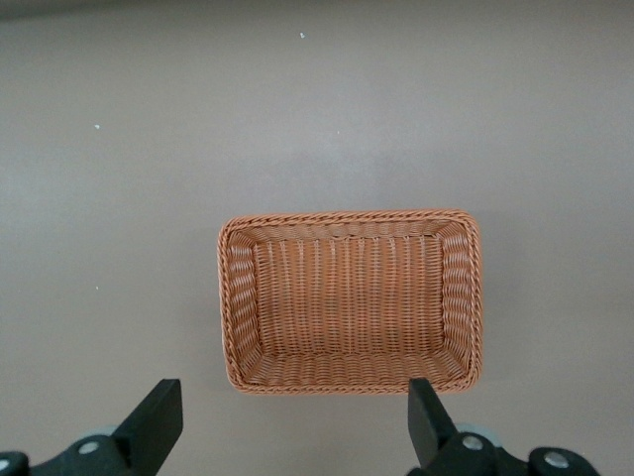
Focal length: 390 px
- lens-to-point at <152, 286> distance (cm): 59
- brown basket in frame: Yes
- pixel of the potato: Potato not found
